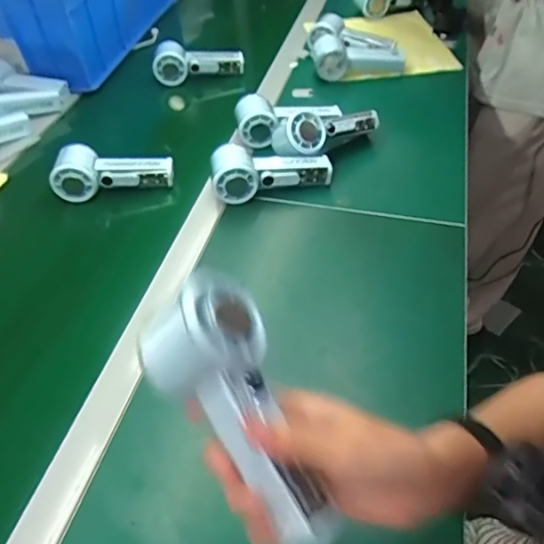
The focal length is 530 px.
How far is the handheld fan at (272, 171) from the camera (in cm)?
67.8
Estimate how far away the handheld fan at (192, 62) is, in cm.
93.2
